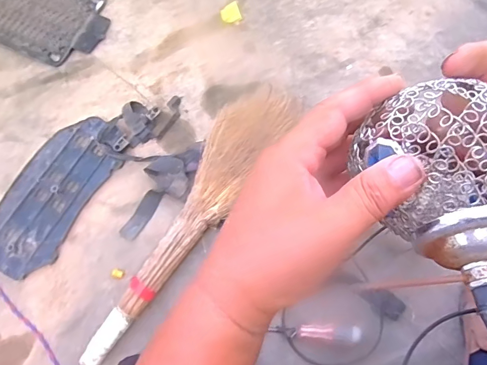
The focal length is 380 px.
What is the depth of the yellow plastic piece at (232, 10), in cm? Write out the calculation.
Edge pixels: (228, 3), (235, 23)
True span ≈ 4.9 cm
Span in the image = sqrt((235 - 228)^2 + (23 - 3)^2) = 21 px
Depth = focal length * true span / span in the image = 380 * 4.9 / 21 = 88.7 cm
